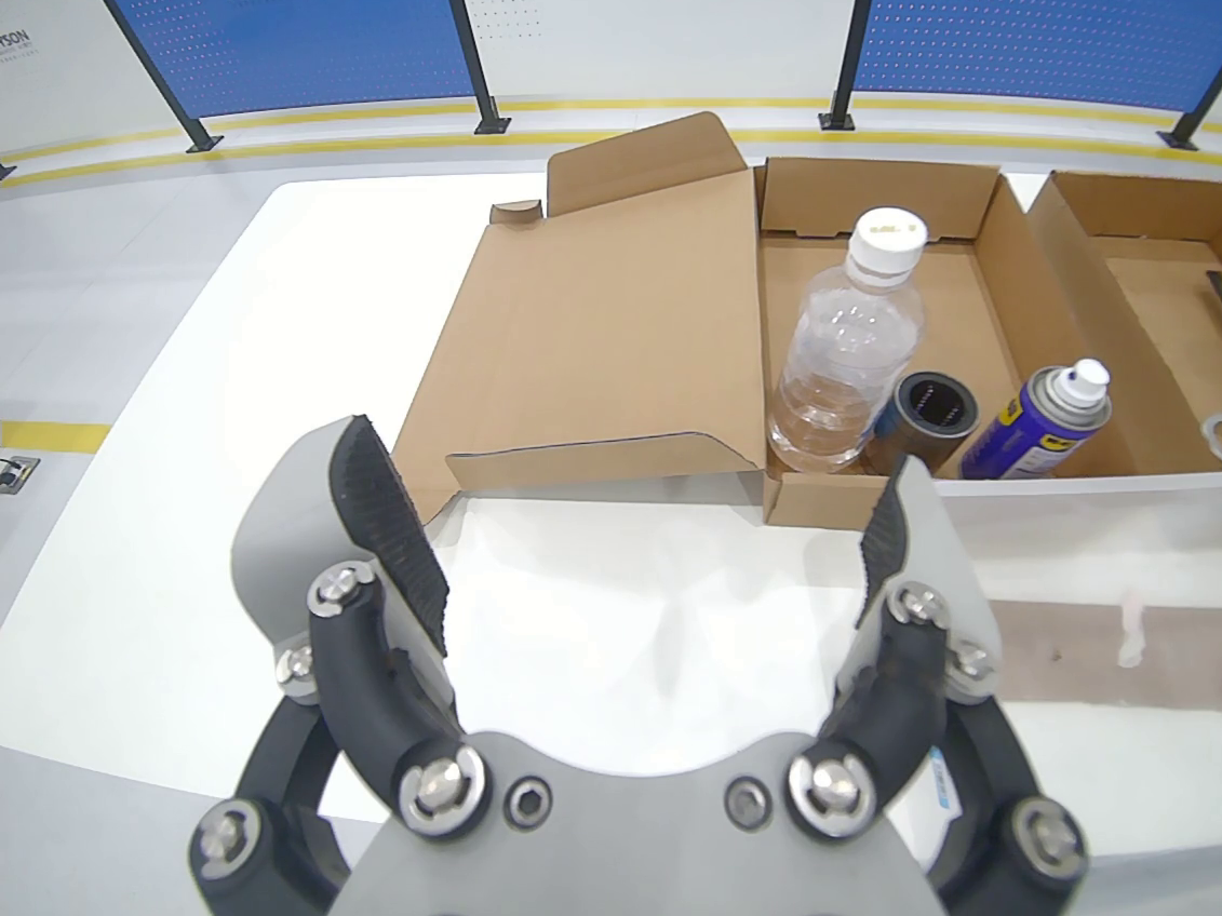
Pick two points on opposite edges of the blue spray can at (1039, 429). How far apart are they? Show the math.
Real span ≈ 4.7 cm
Edge pixels: (1012, 399), (1067, 459)
Span in pixels = √((1067 − 1012)² + (459 − 399)²) = 81 px
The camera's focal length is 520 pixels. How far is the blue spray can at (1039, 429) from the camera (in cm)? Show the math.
Distance from the camera = focal length × real span / span in pixels = 520 × 4.7 / 81 = 30.2 cm
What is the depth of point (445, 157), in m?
2.114
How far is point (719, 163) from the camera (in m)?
0.457
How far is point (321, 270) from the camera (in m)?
0.508
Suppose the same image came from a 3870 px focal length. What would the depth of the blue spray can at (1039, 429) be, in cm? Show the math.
Distance from the camera = focal length × real span / span in pixels = 3870 × 4.7 / 81 = 224.6 cm
